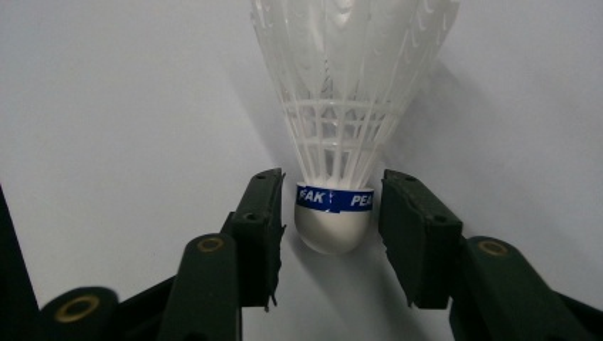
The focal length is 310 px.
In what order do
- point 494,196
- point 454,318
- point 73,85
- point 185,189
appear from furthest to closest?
point 73,85 → point 185,189 → point 494,196 → point 454,318

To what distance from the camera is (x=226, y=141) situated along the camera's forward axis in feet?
0.426

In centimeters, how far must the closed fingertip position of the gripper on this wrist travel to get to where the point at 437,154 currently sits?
4.3

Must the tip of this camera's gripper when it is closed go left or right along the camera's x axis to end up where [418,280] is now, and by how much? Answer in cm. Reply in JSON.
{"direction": "right", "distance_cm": 1.8}

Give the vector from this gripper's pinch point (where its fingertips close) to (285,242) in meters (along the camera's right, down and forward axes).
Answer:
(-0.015, 0.020, 0.003)

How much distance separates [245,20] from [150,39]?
48 millimetres

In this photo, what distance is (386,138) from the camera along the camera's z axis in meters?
0.079

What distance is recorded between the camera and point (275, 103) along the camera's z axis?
0.130 metres

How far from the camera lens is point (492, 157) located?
0.363 feet

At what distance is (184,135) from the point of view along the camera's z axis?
13.4 centimetres

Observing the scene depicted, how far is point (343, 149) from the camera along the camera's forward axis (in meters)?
0.076

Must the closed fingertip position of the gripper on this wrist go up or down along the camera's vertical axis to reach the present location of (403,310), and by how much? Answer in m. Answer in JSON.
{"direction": "down", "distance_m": 0.041}

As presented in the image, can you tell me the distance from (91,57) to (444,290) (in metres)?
0.181

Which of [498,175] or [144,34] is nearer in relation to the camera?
[498,175]

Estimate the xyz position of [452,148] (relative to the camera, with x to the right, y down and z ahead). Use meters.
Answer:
(0.056, -0.008, 0.114)

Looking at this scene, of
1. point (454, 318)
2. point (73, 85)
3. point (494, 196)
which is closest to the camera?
point (454, 318)

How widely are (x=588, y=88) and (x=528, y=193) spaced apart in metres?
0.046

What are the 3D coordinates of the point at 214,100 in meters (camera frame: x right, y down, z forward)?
(-0.038, -0.031, 0.136)

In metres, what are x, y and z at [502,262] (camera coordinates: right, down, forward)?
(0.039, 0.018, 0.060)

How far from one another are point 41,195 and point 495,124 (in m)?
0.193

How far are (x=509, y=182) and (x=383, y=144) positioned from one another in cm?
6.0

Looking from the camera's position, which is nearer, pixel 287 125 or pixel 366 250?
pixel 287 125

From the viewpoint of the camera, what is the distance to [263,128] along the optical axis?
0.421 feet

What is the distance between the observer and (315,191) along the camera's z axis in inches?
3.12

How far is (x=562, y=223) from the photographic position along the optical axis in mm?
102

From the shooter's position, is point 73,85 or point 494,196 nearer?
point 494,196

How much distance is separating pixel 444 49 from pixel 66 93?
175mm
